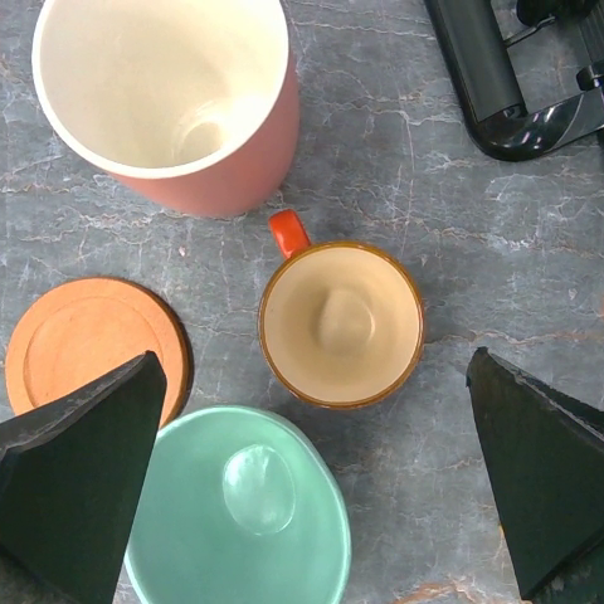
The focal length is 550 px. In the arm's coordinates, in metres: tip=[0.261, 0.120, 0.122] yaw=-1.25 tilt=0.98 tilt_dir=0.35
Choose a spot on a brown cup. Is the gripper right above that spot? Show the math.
Brown cup: pixel (340, 320)
Where the gripper would land: (325, 360)
Error right in the picture ≈ 0.006 m
Error up in the picture ≈ 0.018 m
Picture right, in the arm's axes = (cos(yaw), sin(yaw)) = (cos(-1.25), sin(-1.25)) = (0.315, -0.949)
Picture up, in the arm's axes = (-sin(yaw), cos(yaw)) = (0.949, 0.315)
Move = error right * picture right + error up * picture up = 0.006 * (0.315, -0.949) + 0.018 * (0.949, 0.315) = (0.019, 0.000) m
Target = tip + move = (0.261, 0.120) + (0.019, 0.000) = (0.280, 0.120) m
Distance to move = sqrt(0.019^2 + 0.000^2) = 0.019 m
Lined up (within 0.02 m)? 0.019 < 0.02, so yes
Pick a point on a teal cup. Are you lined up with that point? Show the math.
Teal cup: pixel (239, 534)
Where the gripper would land: (325, 360)
Error right in the picture ≈ -0.041 m
Error up in the picture ≈ -0.082 m
Picture right, in the arm's axes = (cos(yaw), sin(yaw)) = (cos(-1.25), sin(-1.25)) = (0.315, -0.949)
Picture up, in the arm's axes = (-sin(yaw), cos(yaw)) = (0.949, 0.315)
Move = error right * picture right + error up * picture up = -0.041 * (0.315, -0.949) + (-0.082) * (0.949, 0.315) = (-0.091, 0.013) m
Target = tip + move = (0.261, 0.120) + (-0.091, 0.013) = (0.170, 0.133) m
Distance to move = sqrt((-0.091)^2 + 0.013^2) = 0.092 m
Lined up (within 0.02 m)? 0.092 >= 0.02, so no
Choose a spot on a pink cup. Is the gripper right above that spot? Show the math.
Pink cup: pixel (165, 78)
Where the gripper would land: (325, 360)
Error right in the picture ≈ -0.069 m
Error up in the picture ≈ 0.122 m
Picture right, in the arm's axes = (cos(yaw), sin(yaw)) = (cos(-1.25), sin(-1.25)) = (0.315, -0.949)
Picture up, in the arm's axes = (-sin(yaw), cos(yaw)) = (0.949, 0.315)
Move = error right * picture right + error up * picture up = -0.069 * (0.315, -0.949) + 0.122 * (0.949, 0.315) = (0.094, 0.104) m
Target = tip + move = (0.261, 0.120) + (0.094, 0.104) = (0.355, 0.224) m
Distance to move = sqrt(0.094^2 + 0.104^2) = 0.140 m
Lined up (within 0.02 m)? 0.140 >= 0.02, so no
